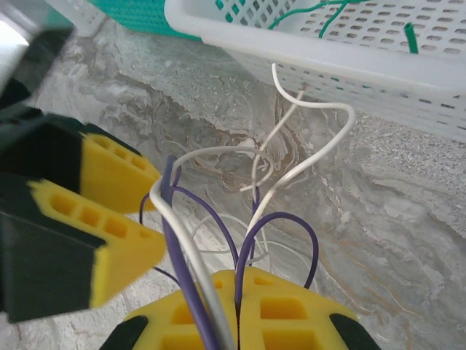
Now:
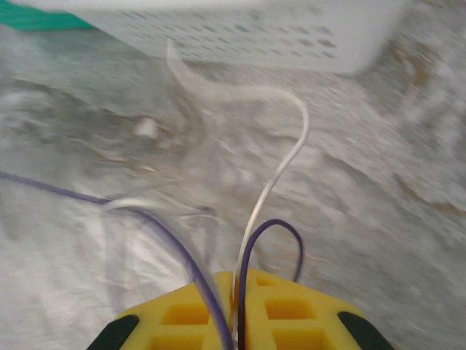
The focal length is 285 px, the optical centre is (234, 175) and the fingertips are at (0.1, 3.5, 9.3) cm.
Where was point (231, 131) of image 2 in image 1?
[334, 170]
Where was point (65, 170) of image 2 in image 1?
[160, 169]
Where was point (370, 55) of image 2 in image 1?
out of view
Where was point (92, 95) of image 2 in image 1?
[194, 104]
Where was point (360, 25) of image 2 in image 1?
out of view
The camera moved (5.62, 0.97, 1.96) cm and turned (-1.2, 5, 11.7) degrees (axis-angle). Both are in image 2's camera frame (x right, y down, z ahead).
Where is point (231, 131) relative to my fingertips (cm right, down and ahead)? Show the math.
In image 1: (334, 170)
Lens distortion: small
Corrected for the turn = (334, 170) rotated by (1.2, -5, -11.7) degrees = (304, 147)
Shift in x = 304 - 231 = 73 px
Pixels from centre = 304 - 234 = 70 px
Depth = (focal length · move right - pixels from centre · move ahead) / shift = (285 · 5.62 - 70 · 1.96) / 73 = (1601.7 - 137.2) / 73 = 1464.5 / 73 = 20.1 cm
Right of the camera = (x - centre x) · depth / focal length = (231 - 234) · 20.1 / 285 = -0.2 cm
Down from the camera = (y - centre y) · depth / focal length = (131 - 175) · 20.1 / 285 = -3.1 cm
Offset = (right, down, depth) - fingertips = (-0.2, -3.1, 20.1) - (0.1, 3.5, 9.3) = (-0.3, -6.6, 10.8) cm
Between the fingers? no
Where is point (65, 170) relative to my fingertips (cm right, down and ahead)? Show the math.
In image 1: (160, 169)
Lens distortion: small
Corrected for the turn = (160, 169) rotated by (1.2, -5, -11.7) degrees = (133, 181)
Shift in x = 133 - 65 = 68 px
Pixels from centre = 133 - 234 = -101 px
Depth = (focal length · move right - pixels from centre · move ahead) / shift = (285 · 5.62 - (-101) · 1.96) / 68 = (1601.7 - (-197.96)) / 68 = 1799.66 / 68 = 26.5 cm
Right of the camera ≈ -15.9 cm
Down from the camera ≈ -0.4 cm
Offset = (right, down, depth) - fingertips = (-15.9, -0.4, 26.5) - (0.1, 3.5, 9.3) = (-16.0, -3.9, 17.2) cm
Between the fingers? no
